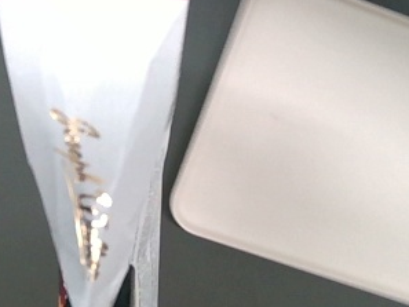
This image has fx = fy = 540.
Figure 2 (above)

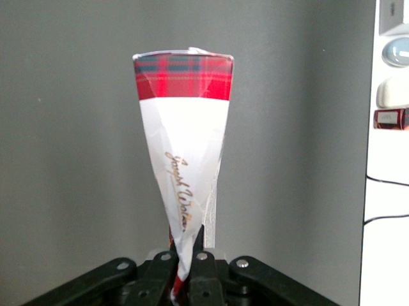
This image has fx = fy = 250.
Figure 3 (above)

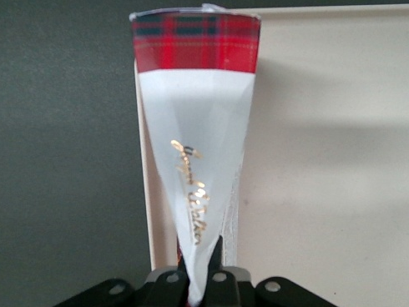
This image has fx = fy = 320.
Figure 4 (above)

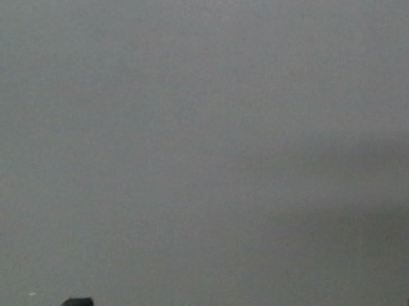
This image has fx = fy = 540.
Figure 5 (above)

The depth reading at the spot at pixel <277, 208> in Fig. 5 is 59.8cm.
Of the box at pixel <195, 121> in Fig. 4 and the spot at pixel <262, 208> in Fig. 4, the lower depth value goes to the box at pixel <195, 121> in Fig. 4.
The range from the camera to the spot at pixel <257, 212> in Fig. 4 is 23.5cm.
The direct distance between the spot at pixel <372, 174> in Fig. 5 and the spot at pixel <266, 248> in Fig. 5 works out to 14.8cm.
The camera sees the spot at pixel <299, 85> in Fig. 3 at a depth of 48.8cm.
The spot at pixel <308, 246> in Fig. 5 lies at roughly 60.3cm from the camera.
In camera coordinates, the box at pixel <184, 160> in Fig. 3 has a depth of 11.6cm.
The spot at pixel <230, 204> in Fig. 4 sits 22.8cm from the camera.
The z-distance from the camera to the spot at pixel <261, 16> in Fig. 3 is 47.4cm.
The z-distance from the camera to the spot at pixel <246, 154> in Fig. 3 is 51.2cm.
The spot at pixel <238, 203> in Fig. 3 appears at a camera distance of 52.8cm.
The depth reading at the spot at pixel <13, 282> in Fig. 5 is 67.2cm.
